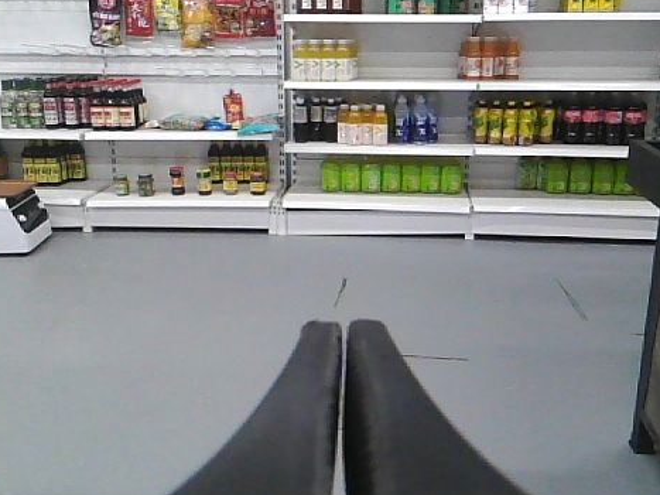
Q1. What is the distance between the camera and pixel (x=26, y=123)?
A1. Close to 335.0 cm.

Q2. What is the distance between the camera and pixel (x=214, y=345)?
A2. Close to 218.4 cm.

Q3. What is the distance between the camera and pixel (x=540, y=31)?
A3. Close to 317.3 cm.

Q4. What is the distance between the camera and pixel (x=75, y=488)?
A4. Close to 156.8 cm.

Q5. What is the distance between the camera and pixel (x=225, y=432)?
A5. Close to 175.5 cm.

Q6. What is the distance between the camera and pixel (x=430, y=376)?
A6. Close to 200.4 cm.

